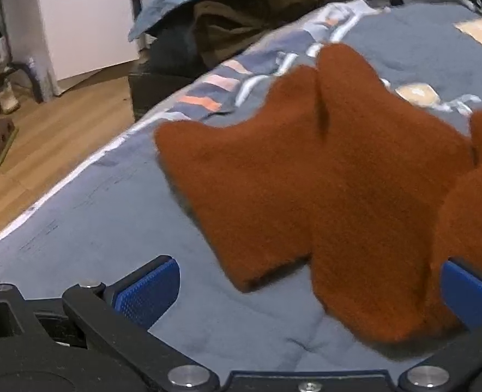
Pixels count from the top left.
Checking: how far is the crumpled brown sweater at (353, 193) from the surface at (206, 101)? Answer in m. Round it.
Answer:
Estimated: 0.29 m.
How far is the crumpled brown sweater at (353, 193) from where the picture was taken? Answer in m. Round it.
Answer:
I'd say 0.27 m.
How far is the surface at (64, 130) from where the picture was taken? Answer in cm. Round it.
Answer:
Roughly 140 cm.
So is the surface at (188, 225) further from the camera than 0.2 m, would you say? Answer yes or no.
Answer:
yes
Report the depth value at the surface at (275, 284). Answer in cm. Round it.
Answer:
It's 28 cm away.
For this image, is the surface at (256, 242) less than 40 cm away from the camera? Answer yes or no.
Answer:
yes
